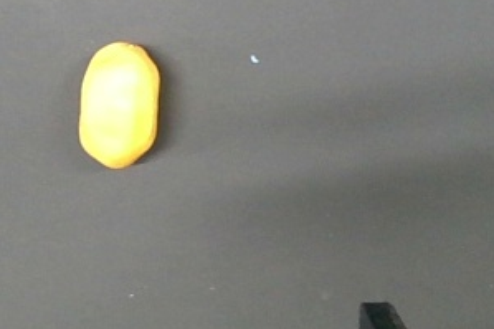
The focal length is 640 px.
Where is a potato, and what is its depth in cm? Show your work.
Position in the image: (121, 106)
Edges: (115, 169), (124, 42)
Apparent size = √((124 − 115)² + (169 − 42)²) = 127 px
Real size ≈ 9.5 cm
Depth = focal length × real size ÷ apparent size = 640 × 9.5 ÷ 127 = 47.9 cm
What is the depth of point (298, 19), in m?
0.487
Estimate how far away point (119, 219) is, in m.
0.520
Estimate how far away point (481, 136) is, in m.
0.500
